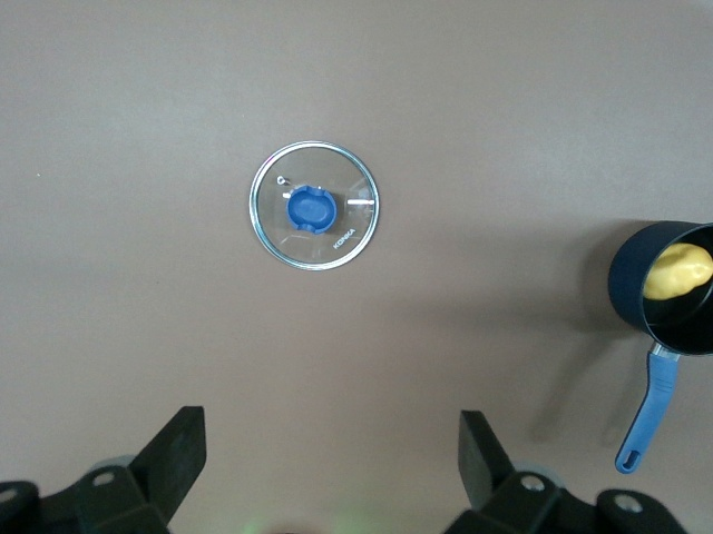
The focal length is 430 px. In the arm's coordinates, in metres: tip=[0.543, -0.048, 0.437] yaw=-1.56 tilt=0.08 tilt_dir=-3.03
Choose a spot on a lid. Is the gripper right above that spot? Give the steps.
Lid: pixel (314, 208)
Spot straight below the gripper: (350, 263)
Offset right in the image: about -0.041 m
Offset up in the image: about 0.077 m
Image right, in the arm's axes = (cos(yaw), sin(yaw)) = (cos(-1.56), sin(-1.56)) = (0.011, -1.000)
Image up, in the arm's axes = (-sin(yaw), cos(yaw)) = (1.000, 0.011)
Move = offset right * image right + offset up * image up = -0.041 * (0.011, -1.000) + 0.077 * (1.000, 0.011) = (0.077, 0.042) m
Goal = tip + move = (0.543, -0.048) + (0.077, 0.042) = (0.620, -0.006) m
Distance to move = sqrt(0.077^2 + 0.042^2) = 0.088 m
Lined up (within 0.02 m)? 0.088 >= 0.02, so no
